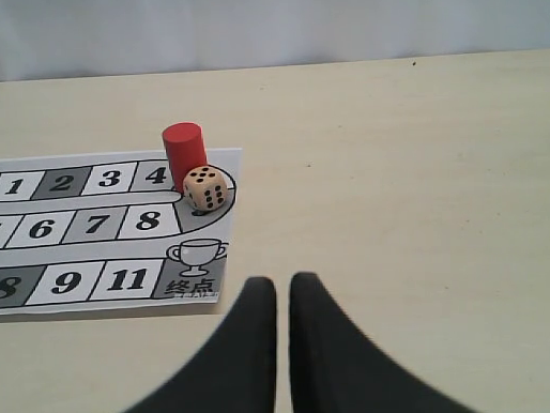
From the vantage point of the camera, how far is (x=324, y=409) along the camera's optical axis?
6.5 centimetres

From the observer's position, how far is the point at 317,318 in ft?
0.31

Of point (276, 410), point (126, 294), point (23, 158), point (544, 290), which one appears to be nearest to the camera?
point (276, 410)

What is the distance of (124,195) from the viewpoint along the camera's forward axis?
477mm

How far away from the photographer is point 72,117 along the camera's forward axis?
61.2cm

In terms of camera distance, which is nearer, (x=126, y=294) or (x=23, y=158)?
(x=126, y=294)

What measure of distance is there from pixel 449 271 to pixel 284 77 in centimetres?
36.2

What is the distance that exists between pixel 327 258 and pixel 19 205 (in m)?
0.29

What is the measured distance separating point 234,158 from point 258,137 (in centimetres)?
4.4

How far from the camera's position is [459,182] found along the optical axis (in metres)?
0.45

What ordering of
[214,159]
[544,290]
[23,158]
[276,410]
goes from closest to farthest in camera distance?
1. [276,410]
2. [544,290]
3. [214,159]
4. [23,158]

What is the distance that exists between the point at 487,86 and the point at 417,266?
0.979 ft

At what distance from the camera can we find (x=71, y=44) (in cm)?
68.1

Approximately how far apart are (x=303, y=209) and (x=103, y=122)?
28.6cm

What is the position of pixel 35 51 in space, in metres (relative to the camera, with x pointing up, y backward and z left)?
(0.206, -0.693, 0.318)

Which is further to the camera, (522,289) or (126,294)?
(126,294)

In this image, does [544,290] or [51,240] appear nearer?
[544,290]

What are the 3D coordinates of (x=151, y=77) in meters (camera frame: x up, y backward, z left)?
(0.170, -0.686, 0.163)

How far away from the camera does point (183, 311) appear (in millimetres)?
360

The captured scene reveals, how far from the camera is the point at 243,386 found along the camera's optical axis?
71 mm

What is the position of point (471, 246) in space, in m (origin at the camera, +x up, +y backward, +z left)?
(-0.029, -0.388, -0.142)

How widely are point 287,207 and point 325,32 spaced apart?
30.2 cm

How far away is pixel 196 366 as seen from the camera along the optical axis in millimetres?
78
